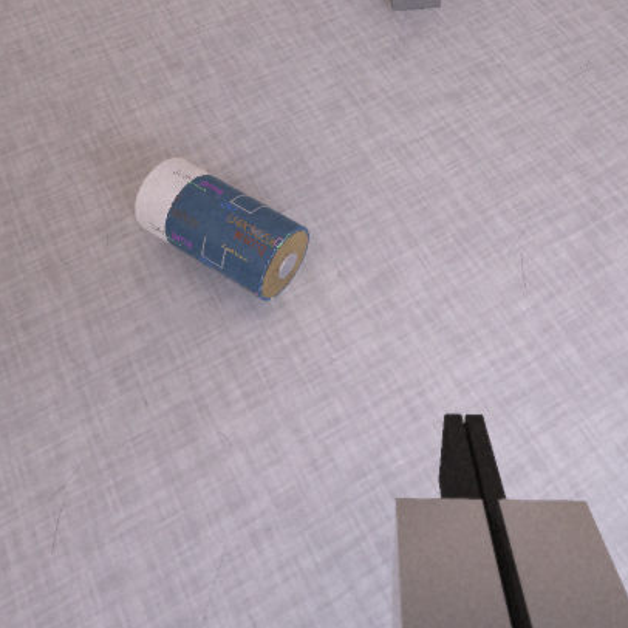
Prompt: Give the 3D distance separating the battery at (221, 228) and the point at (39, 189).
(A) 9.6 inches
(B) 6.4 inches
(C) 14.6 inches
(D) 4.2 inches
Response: (D)

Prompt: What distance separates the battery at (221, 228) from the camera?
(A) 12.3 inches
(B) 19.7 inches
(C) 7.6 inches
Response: (C)

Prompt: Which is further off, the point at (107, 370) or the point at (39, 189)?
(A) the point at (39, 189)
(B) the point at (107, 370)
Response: (A)

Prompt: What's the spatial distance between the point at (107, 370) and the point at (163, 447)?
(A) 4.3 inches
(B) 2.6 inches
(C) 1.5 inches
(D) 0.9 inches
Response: (C)

